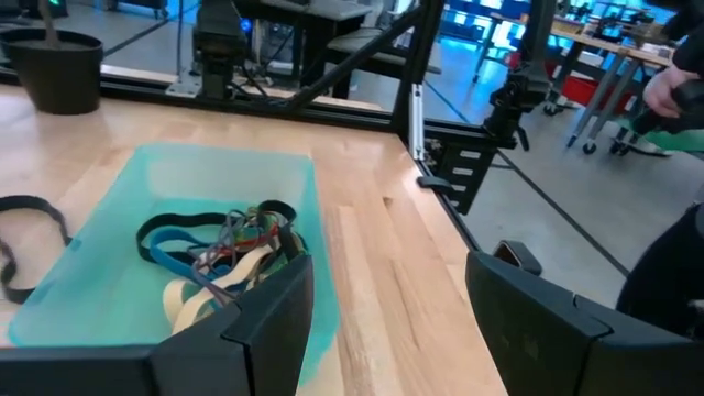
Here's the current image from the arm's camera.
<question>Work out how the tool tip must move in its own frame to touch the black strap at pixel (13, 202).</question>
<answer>35.6 centimeters to the left / 6.7 centimeters down / 23.7 centimeters forward</answer>
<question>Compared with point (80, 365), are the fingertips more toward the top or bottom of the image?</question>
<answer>Top</answer>
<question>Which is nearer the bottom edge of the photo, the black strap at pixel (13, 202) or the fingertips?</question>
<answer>The fingertips</answer>
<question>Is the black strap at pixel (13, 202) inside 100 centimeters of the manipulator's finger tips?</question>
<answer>Yes</answer>
